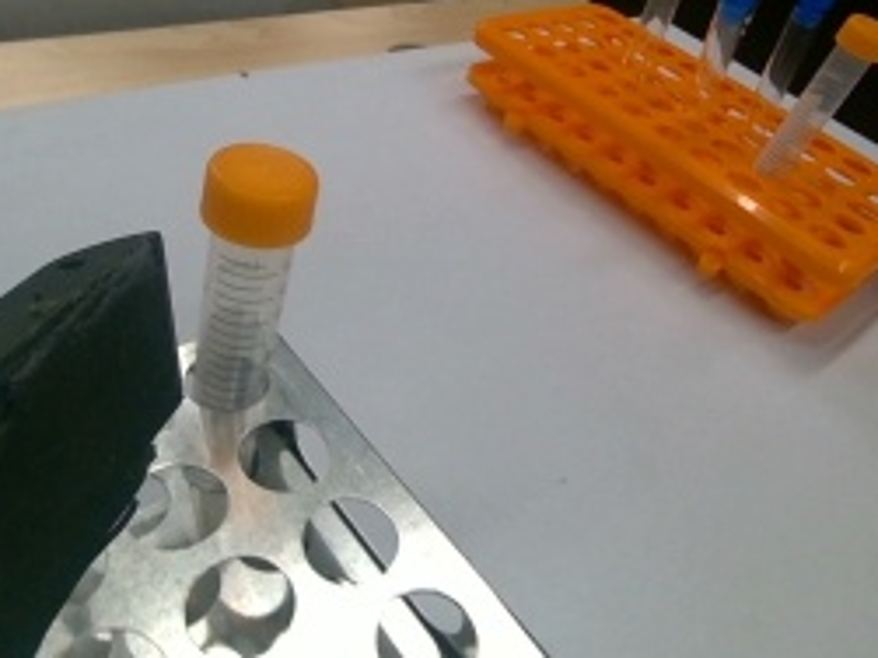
Suppose the orange-capped tube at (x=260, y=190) gets nudged to the right in the picture; would it end up more centred?
Answer: yes
Sweeping your eyes across from the right edge, would the orange-capped tube be seen before or after the midpoint?
Answer: after
